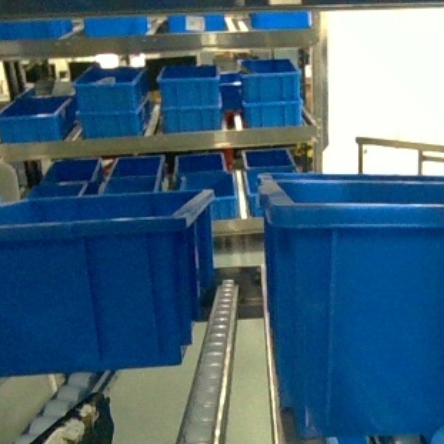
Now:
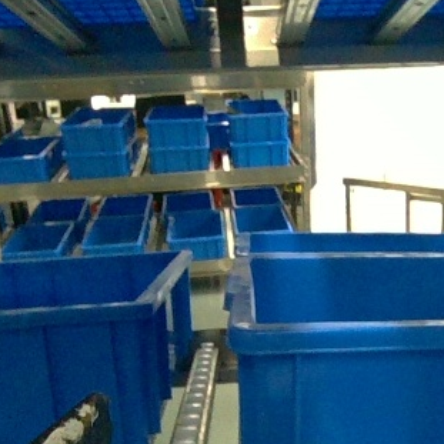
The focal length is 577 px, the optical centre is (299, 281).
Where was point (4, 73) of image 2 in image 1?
[35, 10]
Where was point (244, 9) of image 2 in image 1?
out of view
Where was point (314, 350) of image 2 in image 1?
[349, 225]
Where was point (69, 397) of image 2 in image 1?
[107, 305]
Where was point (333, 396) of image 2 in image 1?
[364, 271]
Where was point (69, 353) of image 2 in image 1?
[107, 264]
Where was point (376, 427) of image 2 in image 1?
[402, 302]
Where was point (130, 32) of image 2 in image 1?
out of view
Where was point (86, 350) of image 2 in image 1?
[123, 262]
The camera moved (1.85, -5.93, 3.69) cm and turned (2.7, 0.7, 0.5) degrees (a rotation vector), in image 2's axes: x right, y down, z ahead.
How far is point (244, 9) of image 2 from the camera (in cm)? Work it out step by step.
Match in image 1: out of view, so can't triangulate
Depth by eye ~ 77.9 cm
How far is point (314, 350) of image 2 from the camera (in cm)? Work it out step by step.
Match in image 1: (349, 225)
Lens distortion: small
With the camera's turn undone = (349, 225) rotated by (-2.7, -0.7, -0.5) degrees = (341, 252)
Parallax in y = 252 - 350 = -98 px
Pixels from centre = 252 - 281 = -29 px
Depth = (focal length * move down - pixels from centre * move ahead) / parallax = (577 * (-5.93) - (-29) * 3.69) / (-98) = (-3421.61 - (-107.01)) / (-98) = -3314.6 / (-98) = 33.8 cm
